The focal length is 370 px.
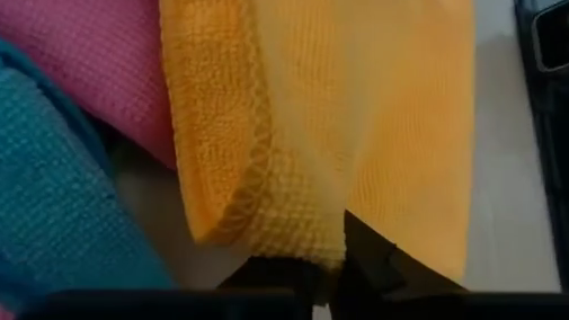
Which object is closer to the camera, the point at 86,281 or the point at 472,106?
the point at 86,281

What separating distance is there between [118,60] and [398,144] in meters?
0.107

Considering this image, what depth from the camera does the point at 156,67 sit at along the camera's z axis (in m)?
0.090

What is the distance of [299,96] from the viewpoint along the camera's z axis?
8.8cm

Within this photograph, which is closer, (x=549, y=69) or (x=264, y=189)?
(x=264, y=189)

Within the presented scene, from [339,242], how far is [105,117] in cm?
6.3

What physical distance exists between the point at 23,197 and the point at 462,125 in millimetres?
179

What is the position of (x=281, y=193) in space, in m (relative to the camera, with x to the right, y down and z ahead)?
(-0.001, 0.007, 0.076)

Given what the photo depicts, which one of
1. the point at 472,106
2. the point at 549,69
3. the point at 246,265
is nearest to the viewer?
the point at 246,265

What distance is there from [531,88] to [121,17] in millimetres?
257

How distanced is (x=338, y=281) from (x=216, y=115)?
0.150 ft

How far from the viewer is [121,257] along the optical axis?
0.279 ft

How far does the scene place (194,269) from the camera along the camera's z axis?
11.5 centimetres

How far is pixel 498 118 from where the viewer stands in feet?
0.715

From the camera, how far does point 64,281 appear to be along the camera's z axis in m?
0.077

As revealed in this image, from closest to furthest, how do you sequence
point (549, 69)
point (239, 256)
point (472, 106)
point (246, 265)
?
point (246, 265), point (239, 256), point (472, 106), point (549, 69)

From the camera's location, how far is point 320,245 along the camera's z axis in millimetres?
76

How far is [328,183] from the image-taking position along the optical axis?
0.085 metres

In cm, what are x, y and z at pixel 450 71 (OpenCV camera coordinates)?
(8.2, -4.4, 18.0)

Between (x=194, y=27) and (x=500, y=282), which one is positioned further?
(x=500, y=282)

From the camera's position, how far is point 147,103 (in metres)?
0.089

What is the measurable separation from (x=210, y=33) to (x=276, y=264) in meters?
0.053

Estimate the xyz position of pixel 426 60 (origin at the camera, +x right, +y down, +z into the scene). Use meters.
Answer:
(0.066, -0.047, 0.169)
